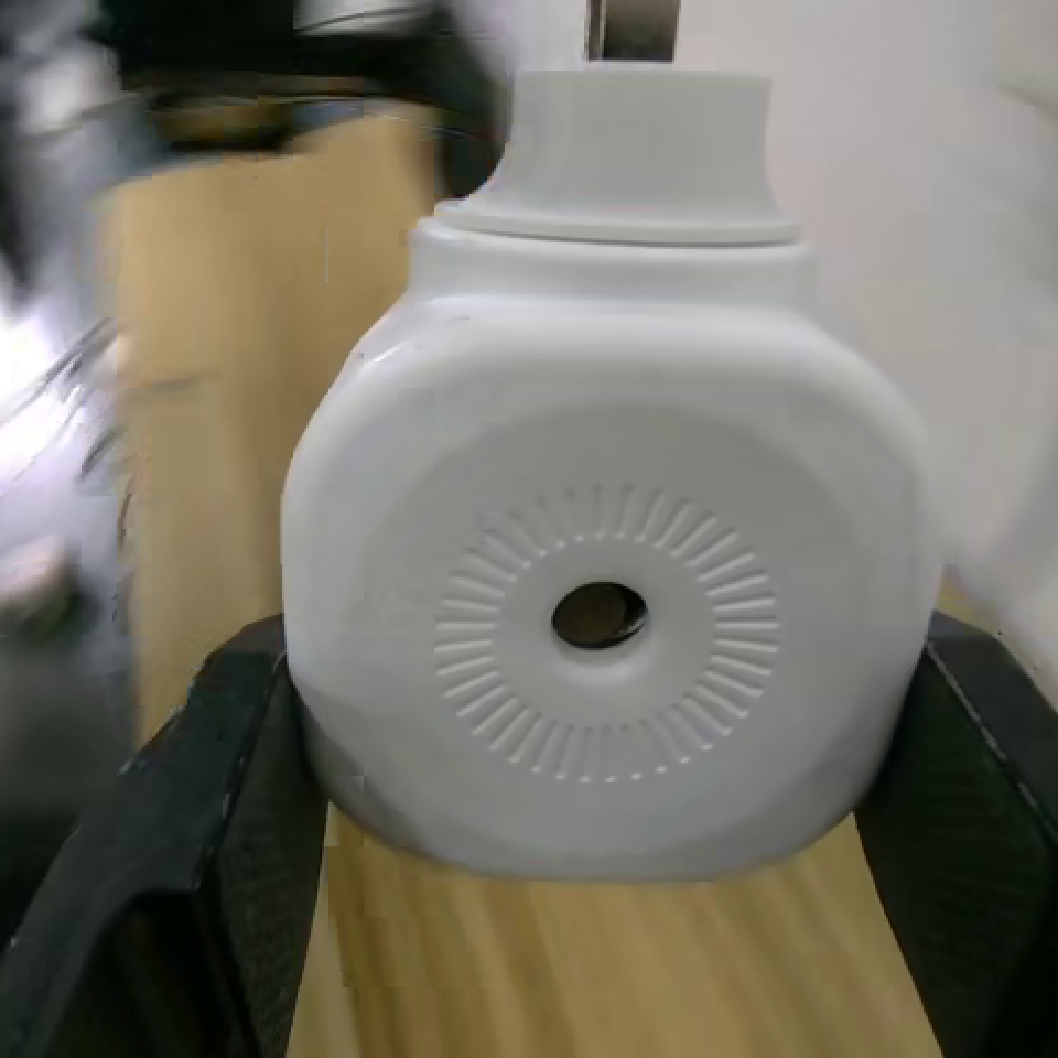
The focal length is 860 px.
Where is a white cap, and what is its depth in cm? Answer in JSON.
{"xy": [629, 153], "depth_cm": 6.7}
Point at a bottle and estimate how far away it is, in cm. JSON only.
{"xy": [616, 549], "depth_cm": 7.1}
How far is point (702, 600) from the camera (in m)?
0.072
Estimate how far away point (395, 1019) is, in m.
0.235
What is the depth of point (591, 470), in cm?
6.8
